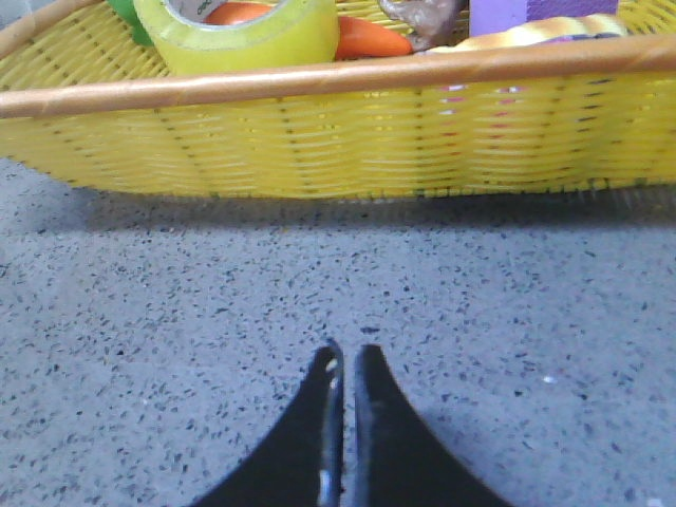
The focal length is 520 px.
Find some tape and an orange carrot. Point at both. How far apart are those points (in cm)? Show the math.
Tape: at (248, 32), depth ≈ 26.7 cm
Orange carrot: at (364, 40), depth ≈ 32.8 cm
Gap across the image ≈ 6.5 cm
Depth gap = 32.8 − 26.7 = 6.1 cm
Distance = √(gap across the image² + depth gap²) = √(6.5² + 6.1²) = 8.9 cm
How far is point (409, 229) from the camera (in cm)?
21.4
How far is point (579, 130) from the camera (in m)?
0.172
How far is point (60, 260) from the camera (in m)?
0.225
